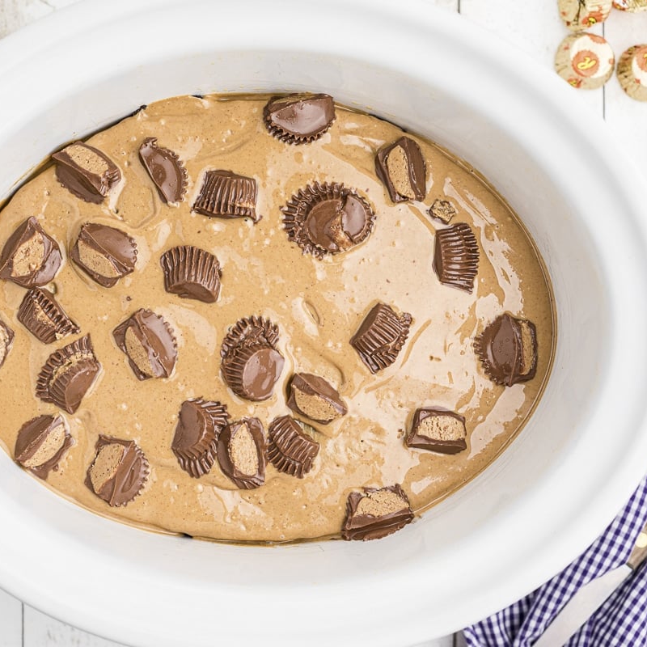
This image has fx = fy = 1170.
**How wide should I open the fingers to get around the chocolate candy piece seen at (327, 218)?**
37 mm

